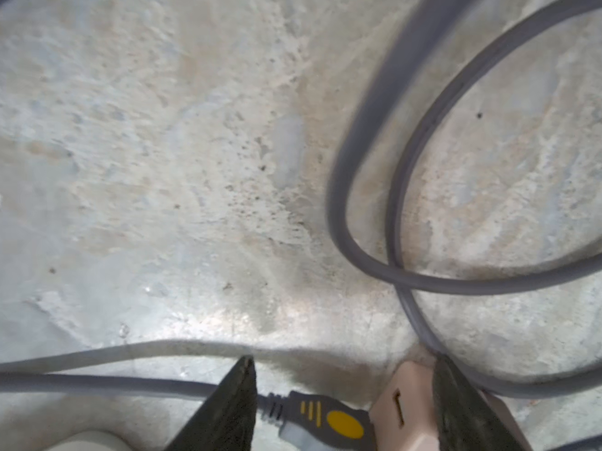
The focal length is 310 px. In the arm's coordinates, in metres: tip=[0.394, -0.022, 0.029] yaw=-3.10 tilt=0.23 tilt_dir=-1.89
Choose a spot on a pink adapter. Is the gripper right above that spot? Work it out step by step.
Pink adapter: at (409, 415)
Spot straight below the gripper: (337, 333)
Gap right in the picture ≈ 0.021 m
Gap up in the picture ≈ -0.013 m
Picture right, in the arm's axes = (cos(yaw), sin(yaw)) = (cos(-3.10), sin(-3.10)) = (-0.999, -0.042)
Picture up, in the arm's axes = (-sin(yaw), cos(yaw)) = (0.042, -0.999)
Move = gap right · picture right + gap up · picture up = 0.021 · (-0.999, -0.042) + (-0.013) · (0.042, -0.999) = (-0.022, 0.012) m
Target = tip + move = (0.394, -0.022) + (-0.022, 0.012) = (0.372, -0.010) m
Length of the move = √((-0.022)² + 0.012²) = 0.025 m
Lined up (within 0.02 m)? 0.025 ≥ 0.02, so no
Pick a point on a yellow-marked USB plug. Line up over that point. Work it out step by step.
Yellow-marked USB plug: at (331, 420)
Spot straight below the gripper: (337, 333)
Gap right in the picture ≈ -0.003 m
Gap up in the picture ≈ -0.020 m
Picture right, in the arm's axes = (cos(yaw), sin(yaw)) = (cos(-3.10), sin(-3.10)) = (-0.999, -0.042)
Picture up, in the arm's axes = (-sin(yaw), cos(yaw)) = (0.042, -0.999)
Move = gap right · picture right + gap up · picture up = -0.003 · (-0.999, -0.042) + (-0.020) · (0.042, -0.999) = (0.002, 0.020) m
Target = tip + move = (0.394, -0.022) + (0.002, 0.020) = (0.396, -0.002) m
Length of the move = √(0.002² + 0.020²) = 0.02010 m
Lined up before the move (within 0.02 m)? 0.02010 ≥ 0.02, so no
